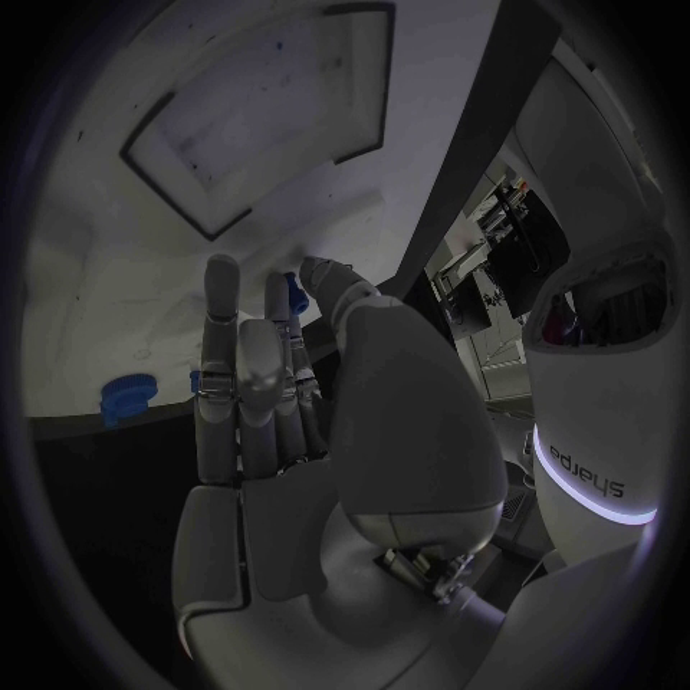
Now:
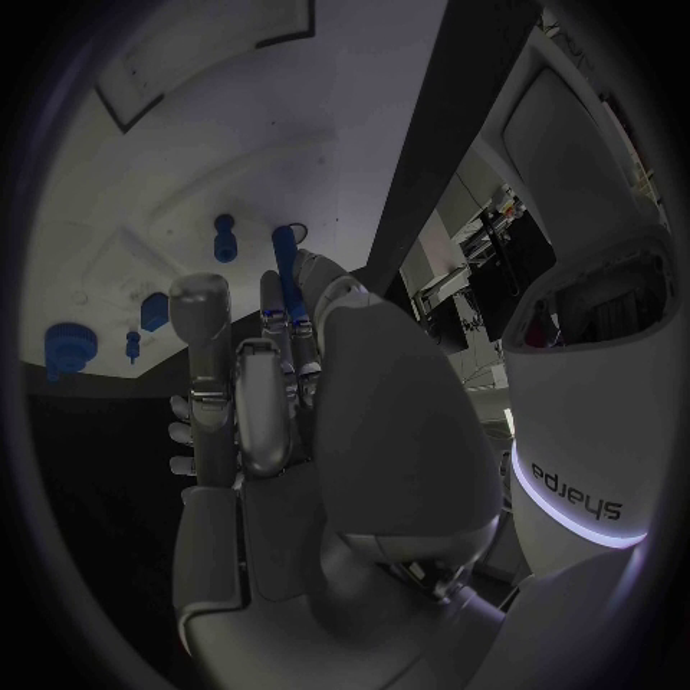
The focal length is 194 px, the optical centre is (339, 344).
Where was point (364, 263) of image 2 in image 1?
[393, 275]
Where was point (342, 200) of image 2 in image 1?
[380, 237]
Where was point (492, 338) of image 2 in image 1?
[514, 315]
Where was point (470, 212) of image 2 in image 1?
[485, 191]
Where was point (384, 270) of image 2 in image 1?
[410, 275]
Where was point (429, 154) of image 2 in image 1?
[453, 185]
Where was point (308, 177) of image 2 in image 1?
[356, 232]
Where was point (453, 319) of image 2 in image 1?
[474, 298]
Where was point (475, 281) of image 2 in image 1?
[494, 257]
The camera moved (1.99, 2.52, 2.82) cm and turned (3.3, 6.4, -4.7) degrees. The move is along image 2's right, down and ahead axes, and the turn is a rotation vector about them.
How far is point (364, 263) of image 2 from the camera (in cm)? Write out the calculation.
Match in image 1: (393, 275)
Lens distortion: too large to triangulate
Estimated depth ≈ 23.8 cm
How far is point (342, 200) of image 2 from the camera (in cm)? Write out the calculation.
Match in image 1: (380, 237)
Lens distortion: too large to triangulate
Estimated depth ≈ 12.8 cm
